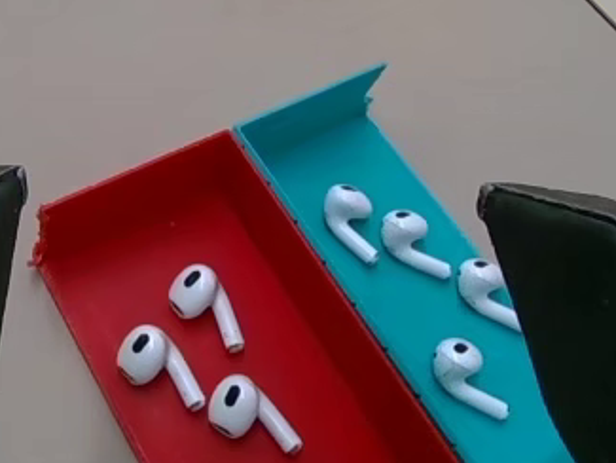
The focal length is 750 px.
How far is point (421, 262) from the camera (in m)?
0.27
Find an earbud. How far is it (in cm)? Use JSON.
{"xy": [455, 357], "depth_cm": 24.5}
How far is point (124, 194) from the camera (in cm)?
24.5
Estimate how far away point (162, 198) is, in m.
0.26
